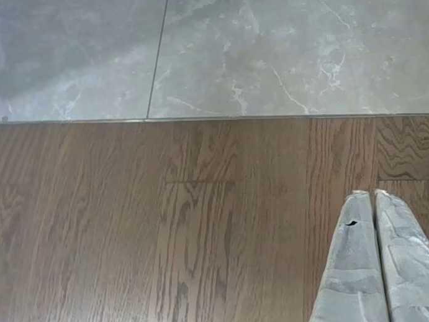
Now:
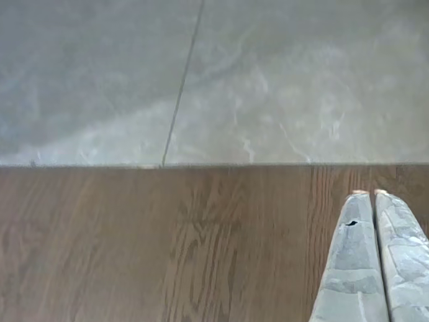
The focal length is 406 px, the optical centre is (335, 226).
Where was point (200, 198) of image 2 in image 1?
[190, 155]
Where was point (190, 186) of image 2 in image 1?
[178, 142]
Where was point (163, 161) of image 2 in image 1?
[147, 115]
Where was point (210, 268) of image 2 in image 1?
[205, 232]
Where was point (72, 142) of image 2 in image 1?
[47, 94]
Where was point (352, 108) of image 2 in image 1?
[354, 49]
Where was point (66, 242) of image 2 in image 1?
[50, 206]
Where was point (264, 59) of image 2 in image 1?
out of view
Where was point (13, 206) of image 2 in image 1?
out of view
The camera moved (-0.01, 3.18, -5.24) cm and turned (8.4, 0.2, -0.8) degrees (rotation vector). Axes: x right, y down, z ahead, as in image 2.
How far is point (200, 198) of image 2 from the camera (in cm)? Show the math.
Match in image 1: (190, 155)
Lens distortion: small
Without the rotation = (190, 155) rotated by (-8.4, -0.2, 0.8) degrees = (191, 213)
Parallax in y = 213 - 198 = 15 px
Pixels from centre = 213 - 226 = -13 px
Depth = (focal length · move down - pixels from centre · move ahead) / parallax = (406 · 3.18 - (-13) · (-5.24)) / 15 = (1291.08 - 68.12) / 15 = 1222.96 / 15 = 81.5 cm
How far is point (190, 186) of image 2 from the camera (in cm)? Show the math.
Match in image 1: (178, 142)
Lens distortion: small
Without the rotation = (178, 142) rotated by (-8.4, -0.2, 0.8) degrees = (180, 200)
Parallax in y = 200 - 186 = 14 px
Pixels from centre = 200 - 226 = -26 px
Depth = (focal length · move down - pixels from centre · move ahead) / parallax = (406 · 3.18 - (-26) · (-5.24)) / 14 = (1291.08 - 136.24) / 14 = 1154.84 / 14 = 82.5 cm
